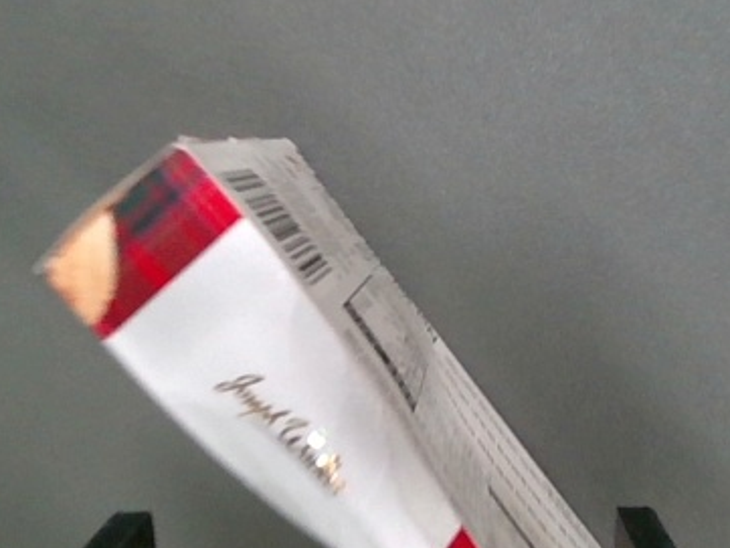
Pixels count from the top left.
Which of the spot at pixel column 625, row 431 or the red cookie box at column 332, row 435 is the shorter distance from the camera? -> The red cookie box at column 332, row 435
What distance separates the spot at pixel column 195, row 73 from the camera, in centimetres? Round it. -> 24 centimetres
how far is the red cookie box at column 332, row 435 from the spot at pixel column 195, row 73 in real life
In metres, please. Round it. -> 0.13 metres
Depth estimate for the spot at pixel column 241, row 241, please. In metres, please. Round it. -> 0.15 metres
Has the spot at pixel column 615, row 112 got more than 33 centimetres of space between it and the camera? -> No
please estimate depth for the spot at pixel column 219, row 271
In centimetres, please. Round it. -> 15 centimetres
